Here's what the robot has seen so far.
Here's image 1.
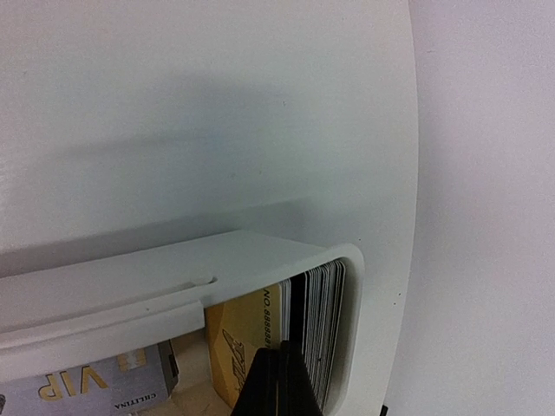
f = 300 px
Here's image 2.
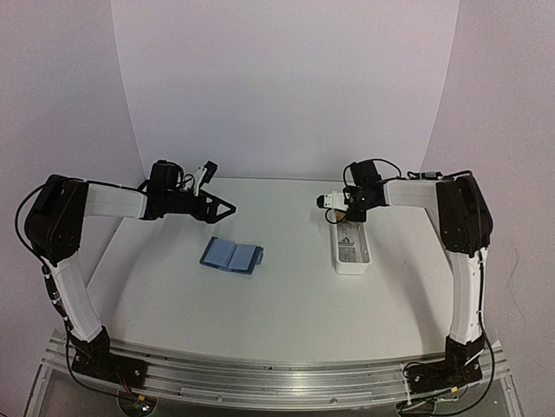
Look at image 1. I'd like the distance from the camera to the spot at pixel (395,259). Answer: ~26.0 centimeters.
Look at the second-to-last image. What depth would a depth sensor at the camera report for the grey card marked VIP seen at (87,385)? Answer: ~8.2 centimeters.
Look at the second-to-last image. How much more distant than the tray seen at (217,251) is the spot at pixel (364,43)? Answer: ~7.6 centimeters.
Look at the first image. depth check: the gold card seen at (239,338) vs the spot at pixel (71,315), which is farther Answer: The gold card seen at (239,338).
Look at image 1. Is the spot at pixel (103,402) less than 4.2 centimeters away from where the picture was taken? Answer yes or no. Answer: No.
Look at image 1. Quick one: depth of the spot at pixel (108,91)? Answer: ~9.6 centimeters.
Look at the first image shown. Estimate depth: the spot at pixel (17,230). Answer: ~8.1 centimeters.
